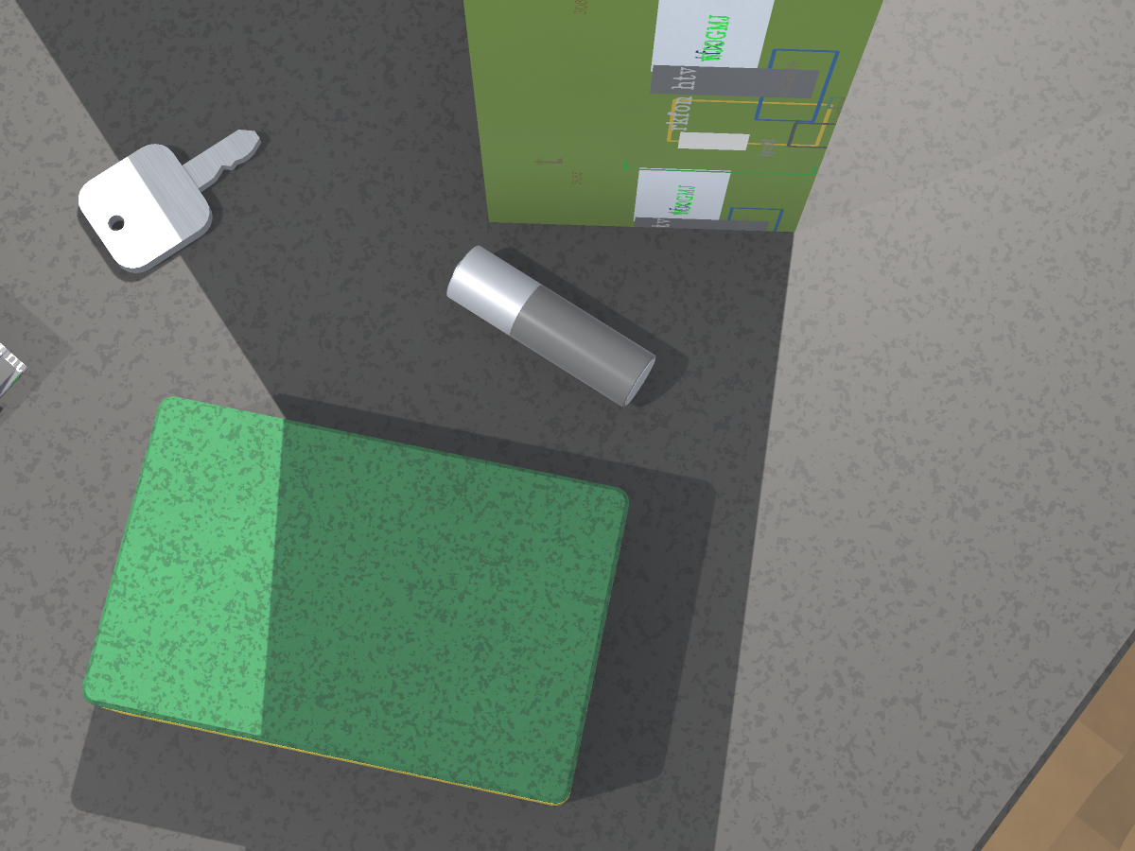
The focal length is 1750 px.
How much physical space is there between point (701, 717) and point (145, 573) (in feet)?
0.42

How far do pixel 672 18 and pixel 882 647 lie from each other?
0.524 ft

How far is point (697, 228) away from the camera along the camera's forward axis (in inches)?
16.64

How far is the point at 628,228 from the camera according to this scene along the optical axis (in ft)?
1.39

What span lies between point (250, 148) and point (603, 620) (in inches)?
5.80

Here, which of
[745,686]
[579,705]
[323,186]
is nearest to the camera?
[579,705]

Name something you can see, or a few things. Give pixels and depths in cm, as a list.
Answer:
- battery [550, 325]: 40.3 cm
- sponge [359, 600]: 37.4 cm

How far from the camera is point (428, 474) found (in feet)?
1.25

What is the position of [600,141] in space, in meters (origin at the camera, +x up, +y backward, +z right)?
(0.061, -0.372, 0.007)

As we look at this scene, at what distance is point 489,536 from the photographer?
0.38m

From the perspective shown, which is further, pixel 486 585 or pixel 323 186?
pixel 323 186

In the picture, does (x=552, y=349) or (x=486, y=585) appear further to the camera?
(x=552, y=349)

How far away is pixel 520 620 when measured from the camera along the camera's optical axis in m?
0.37

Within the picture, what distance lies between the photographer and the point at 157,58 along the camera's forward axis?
0.43 m

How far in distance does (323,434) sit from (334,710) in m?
0.06

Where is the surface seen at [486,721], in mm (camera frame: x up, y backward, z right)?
(-62, -368, -17)

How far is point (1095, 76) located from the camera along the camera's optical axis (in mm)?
434

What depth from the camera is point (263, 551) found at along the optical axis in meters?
0.38
